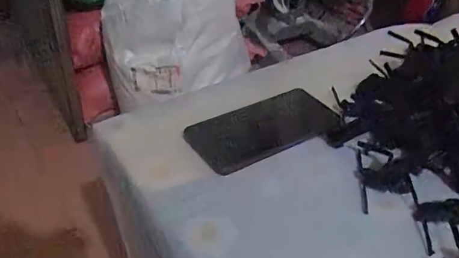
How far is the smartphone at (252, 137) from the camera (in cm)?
49.9
